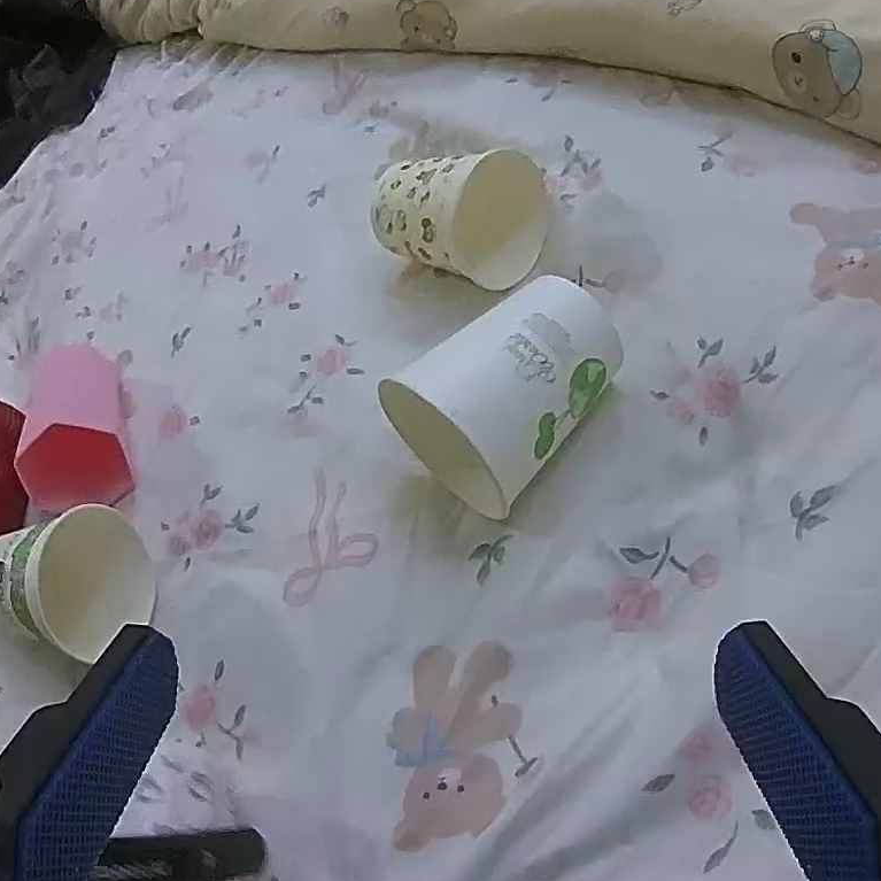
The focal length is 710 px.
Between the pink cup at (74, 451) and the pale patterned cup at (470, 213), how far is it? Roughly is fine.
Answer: 9 in.
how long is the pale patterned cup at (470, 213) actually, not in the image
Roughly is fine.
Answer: 4 in.
